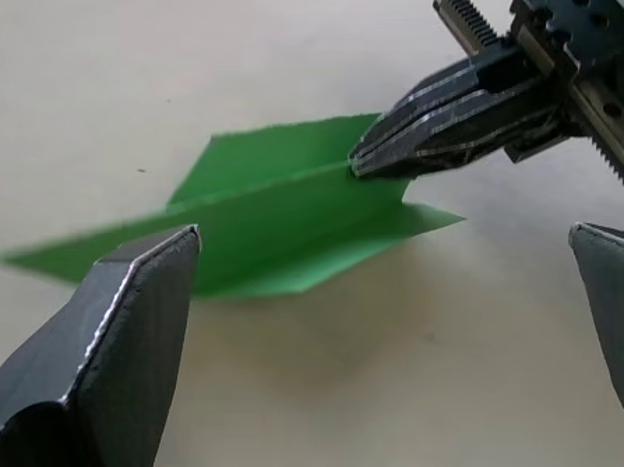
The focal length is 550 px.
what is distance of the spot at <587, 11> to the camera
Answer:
Maybe 17.1 cm.
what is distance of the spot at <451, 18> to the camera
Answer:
Maybe 20.1 cm.
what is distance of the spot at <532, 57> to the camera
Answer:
Maybe 18.2 cm.
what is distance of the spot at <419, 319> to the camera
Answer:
Maybe 20.5 cm.
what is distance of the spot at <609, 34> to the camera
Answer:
Maybe 16.7 cm.
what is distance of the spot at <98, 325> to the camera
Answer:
Maybe 6.8 cm.
